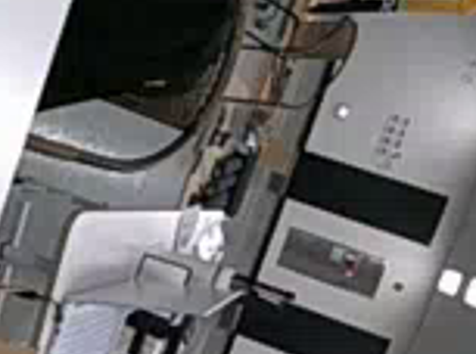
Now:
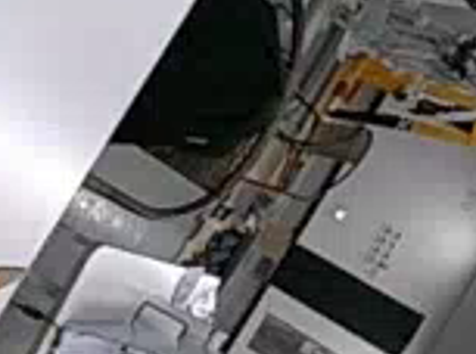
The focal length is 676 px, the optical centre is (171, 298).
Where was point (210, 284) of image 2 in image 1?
[213, 218]
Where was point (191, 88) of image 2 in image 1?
[138, 29]
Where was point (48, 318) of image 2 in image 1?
[44, 296]
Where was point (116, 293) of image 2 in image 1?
[112, 253]
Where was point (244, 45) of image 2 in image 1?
out of view
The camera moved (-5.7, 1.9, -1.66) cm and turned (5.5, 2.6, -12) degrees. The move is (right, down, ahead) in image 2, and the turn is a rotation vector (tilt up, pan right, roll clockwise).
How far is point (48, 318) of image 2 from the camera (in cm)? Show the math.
Match in image 1: (44, 296)
Lens distortion: small
Without the rotation = (44, 296) rotated by (-5.5, -2.6, 12) degrees = (8, 331)
Disparity in x = 8 - 48 = -40 px
Pixels from centre = 8 - 171 = -163 px
Depth = (focal length * move right - pixels from centre * move ahead) / disparity = (676 * (-5.7) - (-163) * (-1.66)) / (-40) = (-3853.2 - 270.58) / (-40) = -4123.78 / (-40) = 103.1 cm
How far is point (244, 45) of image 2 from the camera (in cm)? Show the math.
Match in image 1: out of view, so can't triangulate
Estimated depth: about 116.7 cm
